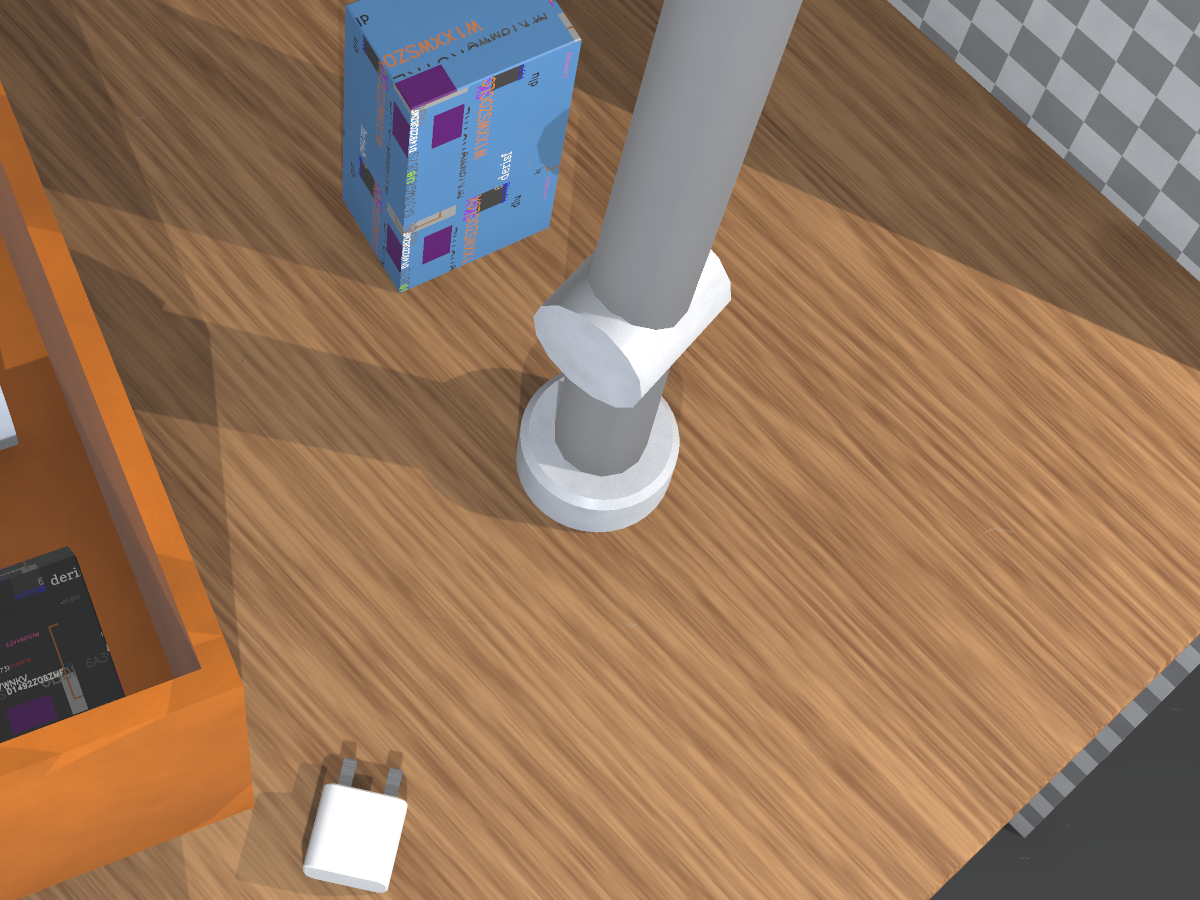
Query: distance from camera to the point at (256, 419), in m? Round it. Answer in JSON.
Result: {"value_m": 1.16}
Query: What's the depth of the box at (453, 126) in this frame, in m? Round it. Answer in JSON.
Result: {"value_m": 1.08}
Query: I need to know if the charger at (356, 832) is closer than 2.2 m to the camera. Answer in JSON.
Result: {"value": true}
